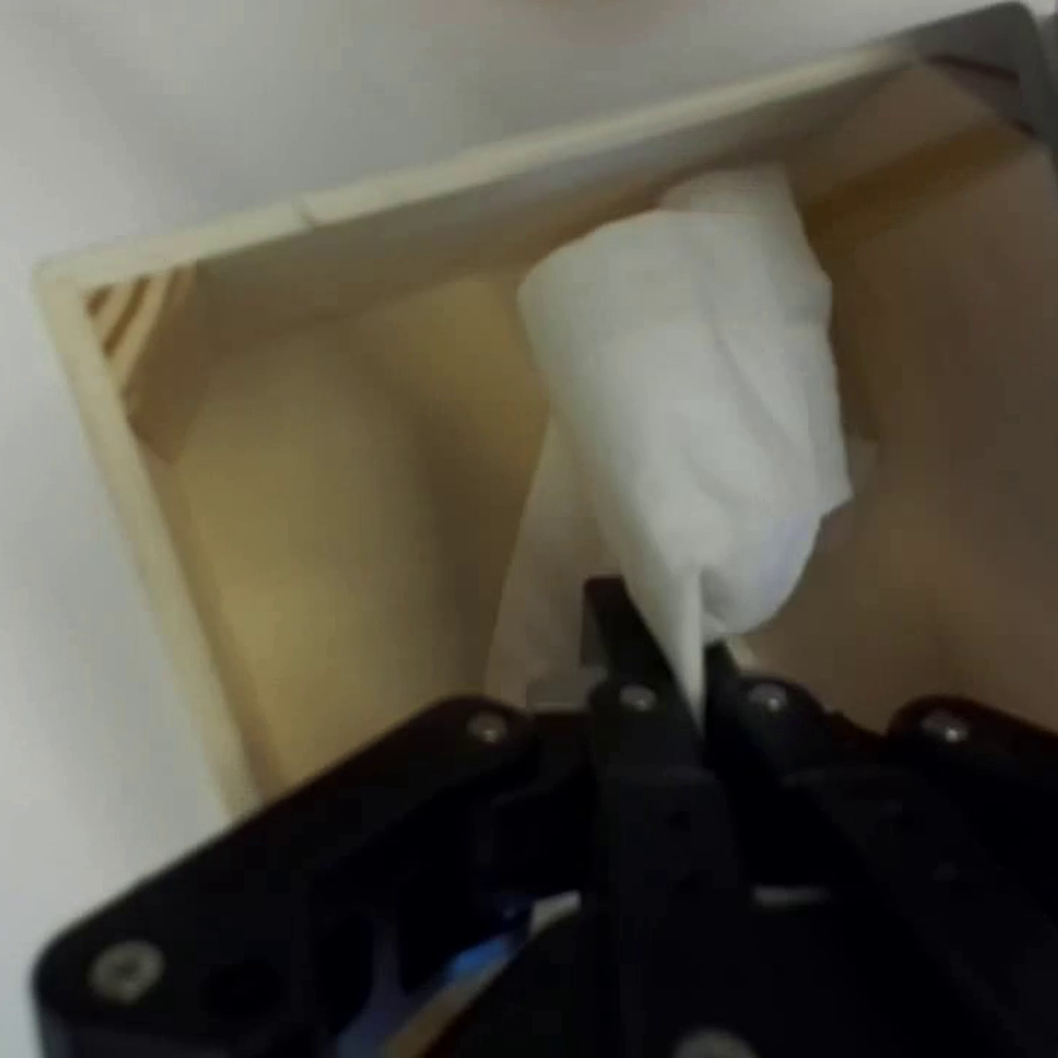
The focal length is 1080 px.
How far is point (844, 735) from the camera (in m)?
0.12
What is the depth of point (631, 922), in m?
0.08
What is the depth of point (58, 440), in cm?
17.9
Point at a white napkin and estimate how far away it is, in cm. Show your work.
Location: (689, 396)
Edges: (642, 213), (786, 602)
Span in pixels = sqrt((786 - 642)^2 + (602 - 213)^2) = 415 px
Physical span: about 5.6 cm
Depth = focal length * physical span / span in pixels = 1080 * 5.6 / 415 = 14.6 cm
